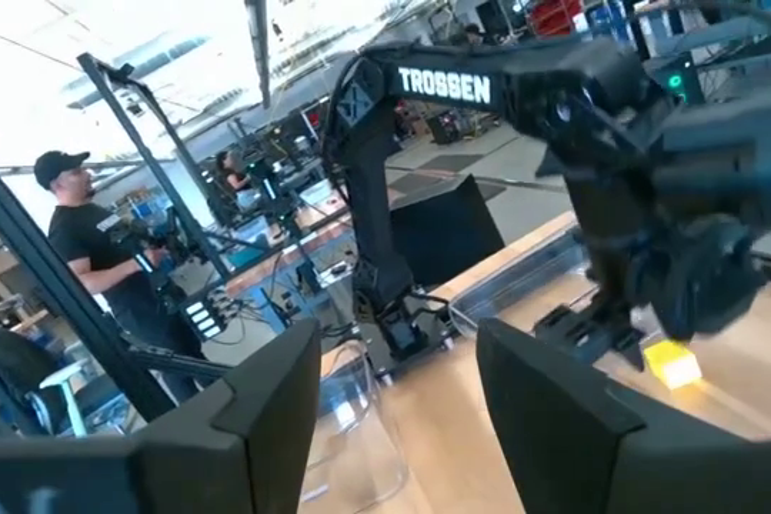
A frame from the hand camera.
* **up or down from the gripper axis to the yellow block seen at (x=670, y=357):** down
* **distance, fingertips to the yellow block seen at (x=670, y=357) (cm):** 43.1
